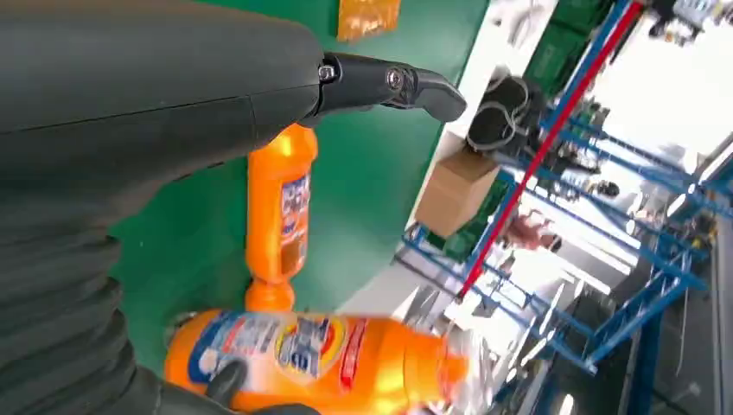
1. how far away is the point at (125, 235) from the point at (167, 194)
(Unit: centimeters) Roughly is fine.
roughly 6 cm
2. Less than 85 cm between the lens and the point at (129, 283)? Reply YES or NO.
YES
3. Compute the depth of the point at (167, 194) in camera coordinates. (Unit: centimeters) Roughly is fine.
I'd estimate 40 cm.
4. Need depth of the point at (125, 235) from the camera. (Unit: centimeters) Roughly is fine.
It's about 38 cm away.
